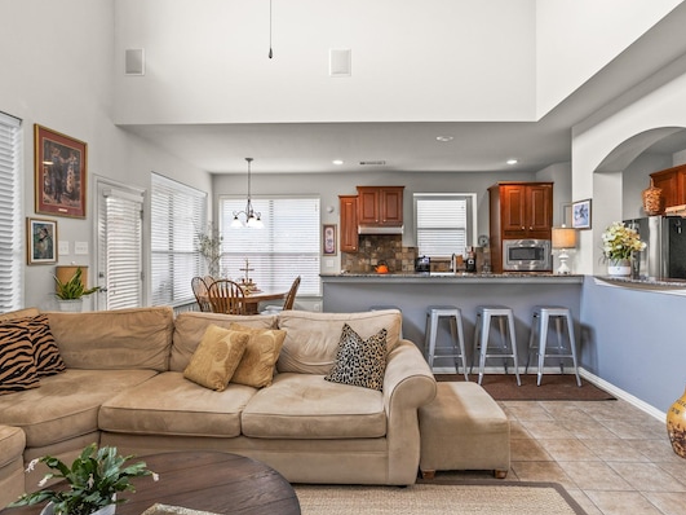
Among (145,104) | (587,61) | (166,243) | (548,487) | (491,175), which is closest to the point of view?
(548,487)

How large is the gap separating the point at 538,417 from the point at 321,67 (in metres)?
3.78

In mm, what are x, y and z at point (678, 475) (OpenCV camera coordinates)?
(1942, 1258, 2310)

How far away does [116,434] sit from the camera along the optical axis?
2.37m

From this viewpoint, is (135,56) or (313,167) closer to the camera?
(135,56)

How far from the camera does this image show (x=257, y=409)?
227 centimetres

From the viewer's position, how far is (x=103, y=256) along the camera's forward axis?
4240mm

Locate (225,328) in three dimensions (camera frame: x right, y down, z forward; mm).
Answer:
(-829, 500, 2989)

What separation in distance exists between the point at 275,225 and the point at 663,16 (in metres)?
5.79

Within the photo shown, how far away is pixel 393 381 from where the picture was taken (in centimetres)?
229

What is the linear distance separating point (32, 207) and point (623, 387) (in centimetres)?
517

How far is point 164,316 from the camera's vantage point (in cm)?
311

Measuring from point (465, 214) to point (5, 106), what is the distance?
19.4 feet

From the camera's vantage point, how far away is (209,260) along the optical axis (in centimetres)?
698

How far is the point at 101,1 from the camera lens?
422cm

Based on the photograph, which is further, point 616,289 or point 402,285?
point 402,285

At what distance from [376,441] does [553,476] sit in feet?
3.50

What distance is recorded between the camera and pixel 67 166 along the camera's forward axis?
378cm

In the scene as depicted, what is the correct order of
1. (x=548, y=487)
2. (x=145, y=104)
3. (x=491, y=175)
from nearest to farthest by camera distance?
1. (x=548, y=487)
2. (x=145, y=104)
3. (x=491, y=175)

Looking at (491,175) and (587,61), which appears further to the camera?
(491,175)

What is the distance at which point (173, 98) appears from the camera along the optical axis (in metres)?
4.35

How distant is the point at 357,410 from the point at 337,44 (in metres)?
3.60

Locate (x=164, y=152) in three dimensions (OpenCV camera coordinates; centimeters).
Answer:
(-230, -137, 550)
